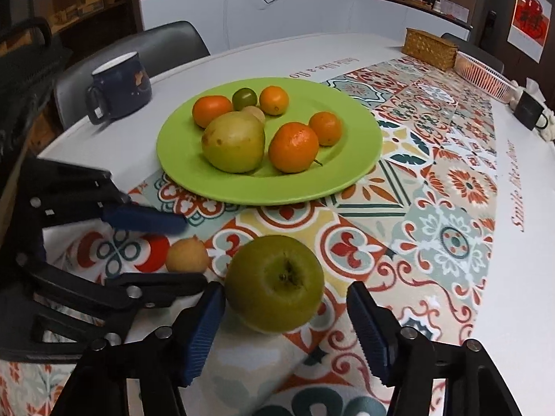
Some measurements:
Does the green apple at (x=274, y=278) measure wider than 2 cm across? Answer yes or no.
Yes.
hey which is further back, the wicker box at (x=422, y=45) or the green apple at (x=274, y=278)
The wicker box is the more distant one.
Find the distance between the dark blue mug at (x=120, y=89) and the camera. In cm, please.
It's roughly 23.8 cm from the lens.
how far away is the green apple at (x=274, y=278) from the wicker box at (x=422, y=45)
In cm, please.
About 80.5 cm.
